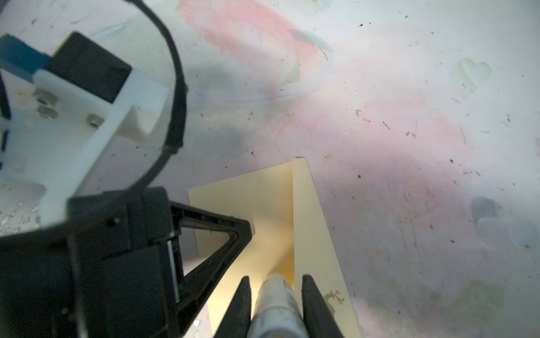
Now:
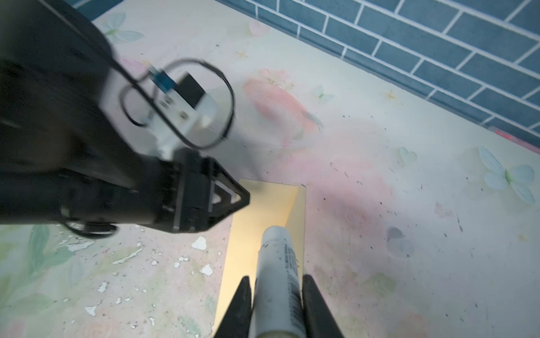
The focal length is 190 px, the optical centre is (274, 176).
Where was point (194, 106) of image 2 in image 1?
moved
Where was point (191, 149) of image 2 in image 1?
moved
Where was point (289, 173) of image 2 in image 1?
[290, 145]
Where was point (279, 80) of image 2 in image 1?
out of view
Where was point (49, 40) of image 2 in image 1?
moved
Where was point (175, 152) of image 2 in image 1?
moved
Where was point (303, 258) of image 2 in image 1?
[347, 291]
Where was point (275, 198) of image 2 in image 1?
[275, 195]
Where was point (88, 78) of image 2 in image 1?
moved
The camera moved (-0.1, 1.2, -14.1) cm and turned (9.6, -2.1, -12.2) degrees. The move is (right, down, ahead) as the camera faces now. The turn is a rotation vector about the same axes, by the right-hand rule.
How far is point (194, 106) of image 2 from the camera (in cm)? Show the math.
Match in image 1: it moved, so can't triangulate
Estimated depth ≈ 19.8 cm
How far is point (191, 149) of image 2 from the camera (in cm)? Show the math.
Match in image 1: it moved, so can't triangulate
Estimated depth ≈ 16.6 cm
